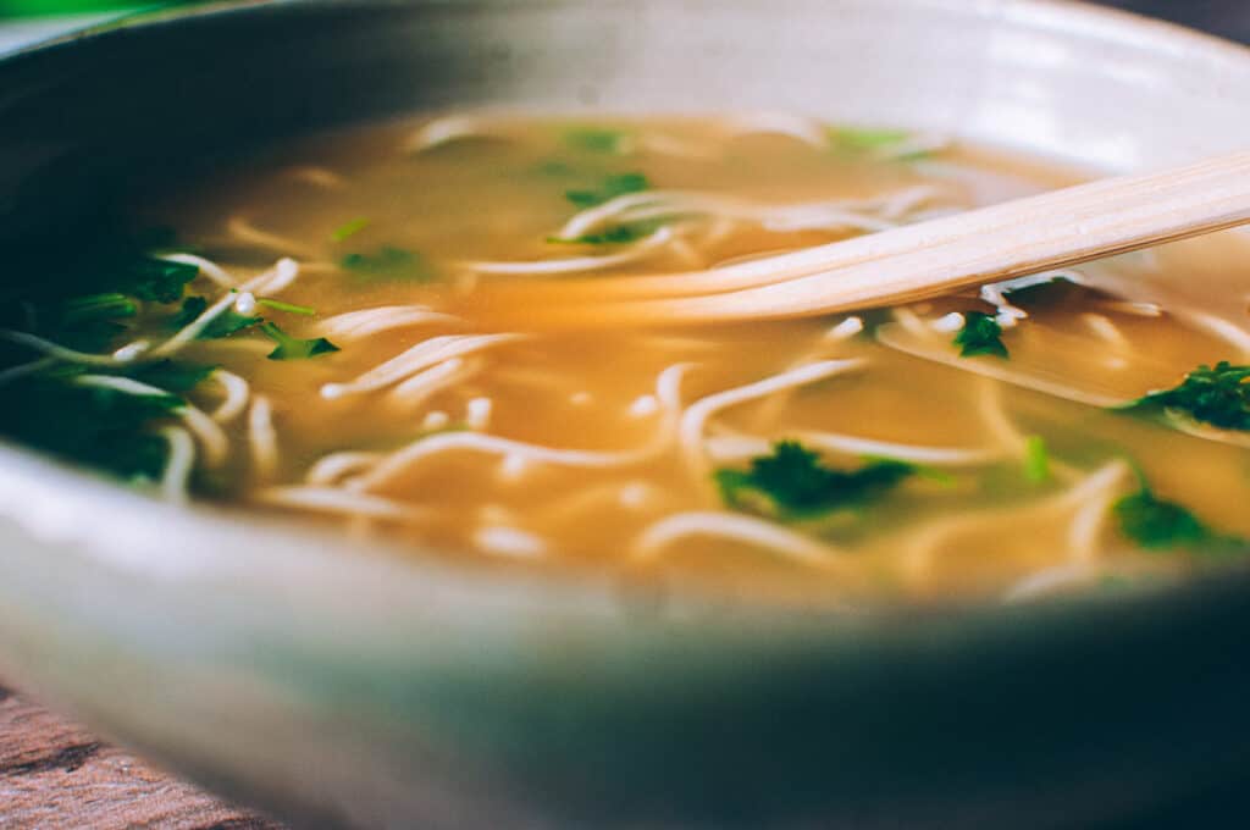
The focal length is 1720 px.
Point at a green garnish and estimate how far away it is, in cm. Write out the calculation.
Location: (805, 483)
Edge pixels: (720, 486), (913, 474)
Apparent span = sqrt((913 - 720)^2 + (486 - 474)^2) = 193 px
True span: about 2.4 cm
Depth = focal length * true span / apparent span = 1720 * 2.4 / 193 = 21.4 cm
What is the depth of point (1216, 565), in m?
0.147
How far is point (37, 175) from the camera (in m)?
0.257
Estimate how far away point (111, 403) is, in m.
0.223
